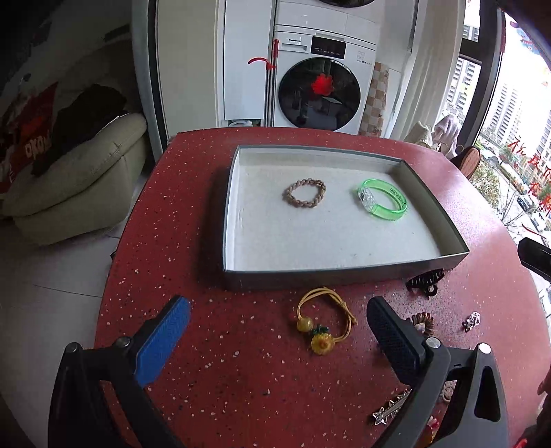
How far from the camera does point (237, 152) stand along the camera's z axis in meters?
0.279

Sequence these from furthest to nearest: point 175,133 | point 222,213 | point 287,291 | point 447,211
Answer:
point 175,133 > point 447,211 > point 222,213 > point 287,291

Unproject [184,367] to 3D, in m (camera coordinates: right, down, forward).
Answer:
(-0.076, 0.107, 0.136)

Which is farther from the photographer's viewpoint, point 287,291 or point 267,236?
point 267,236

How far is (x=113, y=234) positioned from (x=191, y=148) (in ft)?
2.874

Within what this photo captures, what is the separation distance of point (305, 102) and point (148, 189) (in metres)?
1.100

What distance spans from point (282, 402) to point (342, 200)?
24.1 cm

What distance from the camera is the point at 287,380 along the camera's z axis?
13.7cm

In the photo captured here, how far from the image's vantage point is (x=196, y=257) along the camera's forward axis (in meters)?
0.207

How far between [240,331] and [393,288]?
0.515ft

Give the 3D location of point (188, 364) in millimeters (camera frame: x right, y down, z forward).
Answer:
(-73, 105, 140)

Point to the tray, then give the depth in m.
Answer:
(344, 274), 0.174 m

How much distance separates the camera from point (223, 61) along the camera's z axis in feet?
2.708

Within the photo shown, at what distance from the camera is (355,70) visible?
879mm

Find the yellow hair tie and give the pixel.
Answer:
(324, 321)

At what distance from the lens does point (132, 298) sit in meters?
0.168

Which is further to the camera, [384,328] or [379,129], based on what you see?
[379,129]

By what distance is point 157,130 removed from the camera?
819mm

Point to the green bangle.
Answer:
(383, 200)

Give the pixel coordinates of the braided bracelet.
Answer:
(304, 193)

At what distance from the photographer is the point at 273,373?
14.1 centimetres
